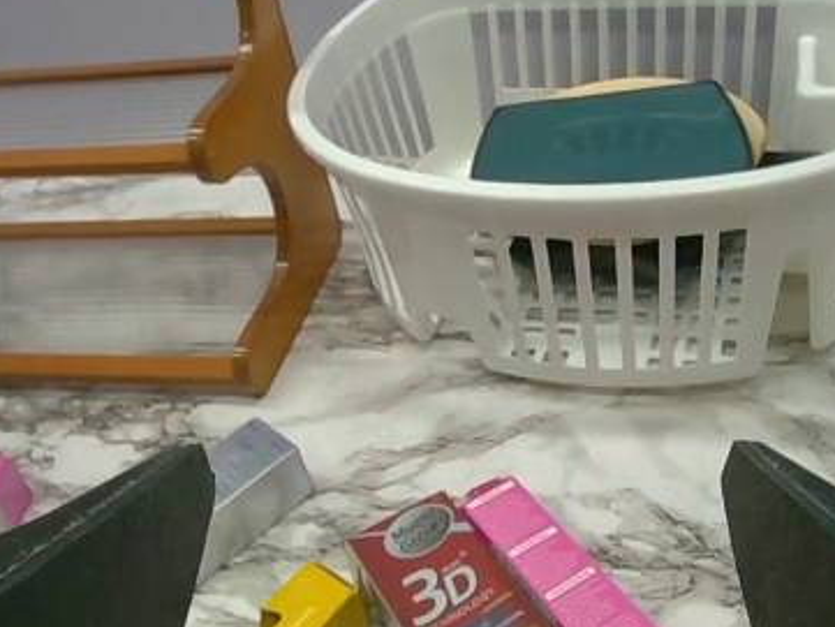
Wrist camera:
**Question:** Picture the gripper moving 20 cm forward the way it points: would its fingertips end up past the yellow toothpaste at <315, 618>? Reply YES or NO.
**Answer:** YES.

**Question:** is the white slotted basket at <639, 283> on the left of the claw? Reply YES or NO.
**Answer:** NO.

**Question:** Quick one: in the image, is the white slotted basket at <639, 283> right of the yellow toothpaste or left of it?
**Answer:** Right.

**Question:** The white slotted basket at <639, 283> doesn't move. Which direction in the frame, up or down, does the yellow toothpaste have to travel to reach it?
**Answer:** Up.

